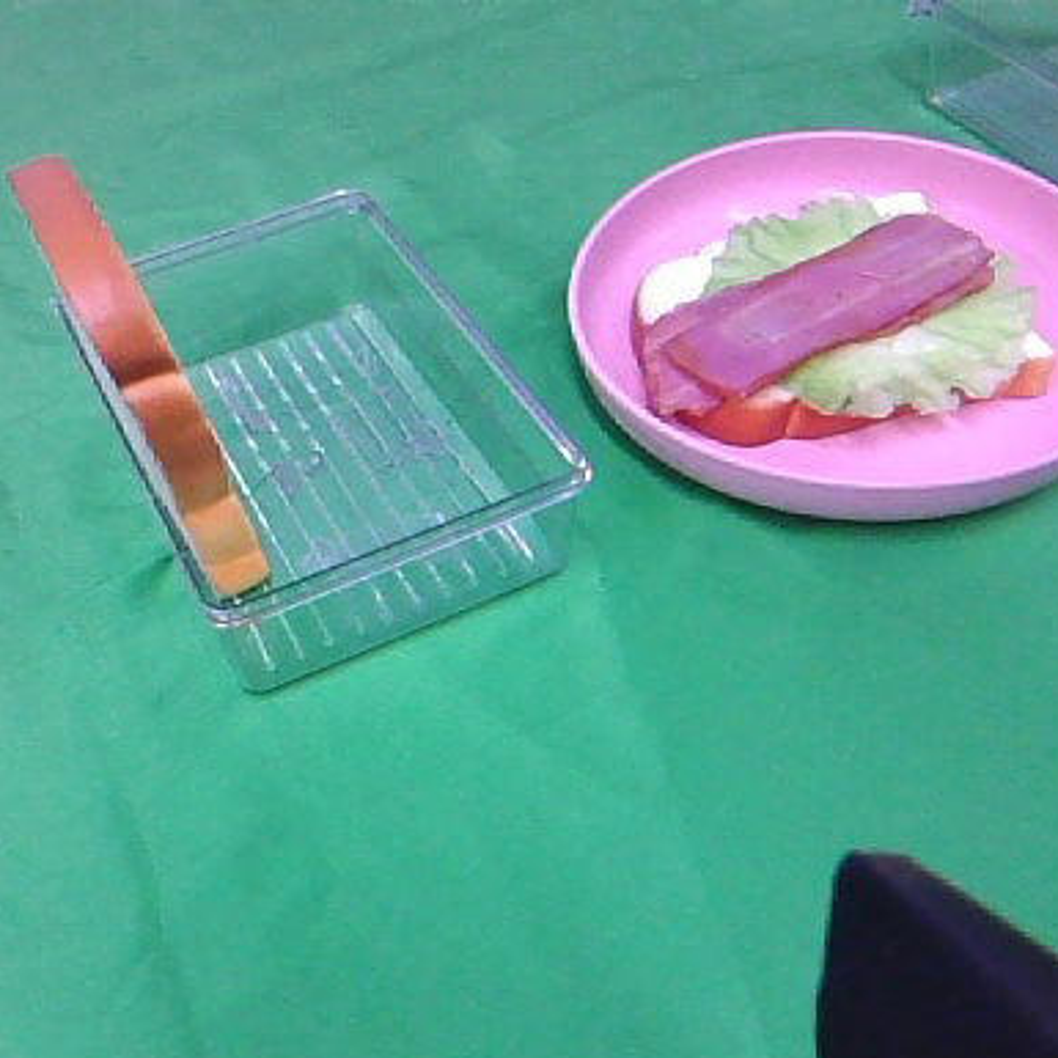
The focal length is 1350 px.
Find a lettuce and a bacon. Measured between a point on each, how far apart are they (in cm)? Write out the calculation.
Lettuce: at (957, 355), depth ≈ 48.7 cm
Bacon: at (743, 336), depth ≈ 48.8 cm
Offset in the image plane ≈ 7.6 cm
Depth offset = 48.8 − 48.7 = 0.1 cm
Total distance = √(offset in the image plane² + depth offset²) = √(7.6² + 0.1²) = 7.6 cm
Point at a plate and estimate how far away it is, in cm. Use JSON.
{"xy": [982, 454], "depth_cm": 48.5}
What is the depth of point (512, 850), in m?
0.401
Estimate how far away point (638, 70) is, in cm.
67.9
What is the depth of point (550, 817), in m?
0.407
